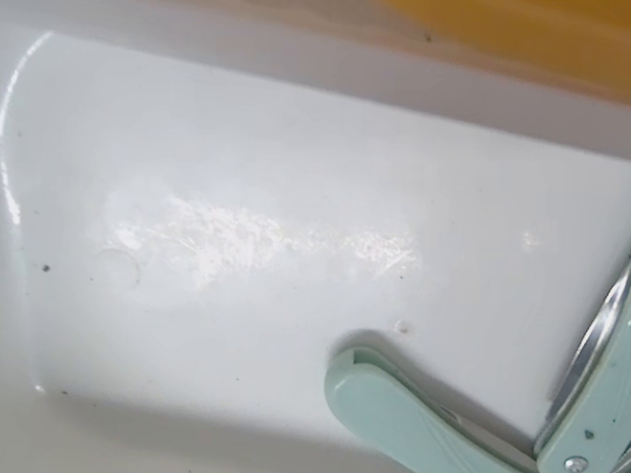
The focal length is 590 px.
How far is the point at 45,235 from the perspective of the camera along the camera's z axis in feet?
0.508

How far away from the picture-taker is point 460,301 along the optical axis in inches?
6.31

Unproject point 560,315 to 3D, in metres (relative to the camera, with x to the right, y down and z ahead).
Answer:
(0.065, 0.020, 0.160)

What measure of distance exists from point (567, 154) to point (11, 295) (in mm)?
149

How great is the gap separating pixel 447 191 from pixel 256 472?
4.17 inches

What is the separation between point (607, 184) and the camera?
0.142 metres

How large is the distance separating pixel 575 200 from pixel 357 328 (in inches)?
2.52

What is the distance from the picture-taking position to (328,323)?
0.166m

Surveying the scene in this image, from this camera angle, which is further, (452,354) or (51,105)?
(452,354)

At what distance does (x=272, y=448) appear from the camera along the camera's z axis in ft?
0.621

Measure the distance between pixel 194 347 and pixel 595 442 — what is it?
0.118 m

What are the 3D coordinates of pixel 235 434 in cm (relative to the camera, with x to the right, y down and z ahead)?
(-2.5, 5.9, 18.8)

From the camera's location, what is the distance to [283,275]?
15.9 centimetres

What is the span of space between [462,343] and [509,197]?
0.142 ft

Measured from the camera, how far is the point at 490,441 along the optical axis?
181 mm

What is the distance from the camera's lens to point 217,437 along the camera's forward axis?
18.9 cm

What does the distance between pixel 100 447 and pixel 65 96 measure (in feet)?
0.338

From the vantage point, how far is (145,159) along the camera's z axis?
143mm

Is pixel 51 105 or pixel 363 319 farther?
pixel 363 319

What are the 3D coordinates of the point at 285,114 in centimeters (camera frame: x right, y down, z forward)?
(-0.7, -2.7, 13.8)
